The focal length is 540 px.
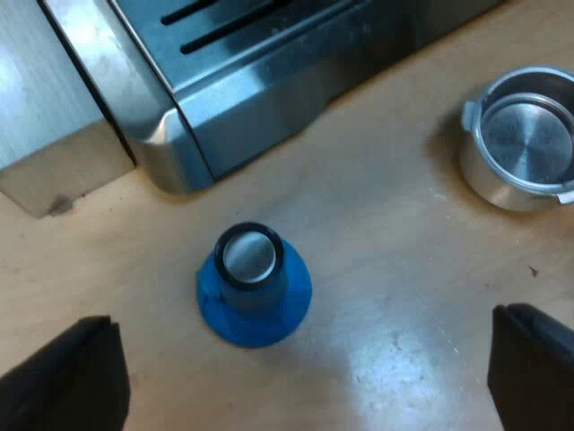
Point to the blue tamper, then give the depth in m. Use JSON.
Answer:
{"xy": [254, 287], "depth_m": 0.181}

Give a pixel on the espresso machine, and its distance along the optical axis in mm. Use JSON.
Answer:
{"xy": [269, 81], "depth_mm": 223}

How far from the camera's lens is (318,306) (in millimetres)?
250

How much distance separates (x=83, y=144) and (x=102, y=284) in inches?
2.55

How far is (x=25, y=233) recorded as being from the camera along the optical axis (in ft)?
0.832

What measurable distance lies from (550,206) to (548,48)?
106mm

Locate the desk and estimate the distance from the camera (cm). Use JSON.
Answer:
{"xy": [395, 206], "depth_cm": 26.6}

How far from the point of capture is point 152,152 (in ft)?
0.720

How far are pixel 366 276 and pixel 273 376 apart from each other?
0.062 meters

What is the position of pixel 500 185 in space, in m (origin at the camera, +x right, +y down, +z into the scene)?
(0.090, -0.019, 0.239)

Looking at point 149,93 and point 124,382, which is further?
point 149,93

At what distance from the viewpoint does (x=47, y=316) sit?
24.3cm

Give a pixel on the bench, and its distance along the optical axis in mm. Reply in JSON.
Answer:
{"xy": [395, 269], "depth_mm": 256}

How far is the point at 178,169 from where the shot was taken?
230 mm

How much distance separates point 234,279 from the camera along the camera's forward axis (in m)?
0.181

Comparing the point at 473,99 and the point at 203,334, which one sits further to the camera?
the point at 473,99

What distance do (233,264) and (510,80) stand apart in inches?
6.07

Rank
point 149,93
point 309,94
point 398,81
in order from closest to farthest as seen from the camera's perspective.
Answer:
1. point 149,93
2. point 309,94
3. point 398,81

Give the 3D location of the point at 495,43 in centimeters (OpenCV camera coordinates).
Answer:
(10.8, -10.0, 29.6)

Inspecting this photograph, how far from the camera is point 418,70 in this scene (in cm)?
28.8

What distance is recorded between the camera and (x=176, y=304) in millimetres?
247
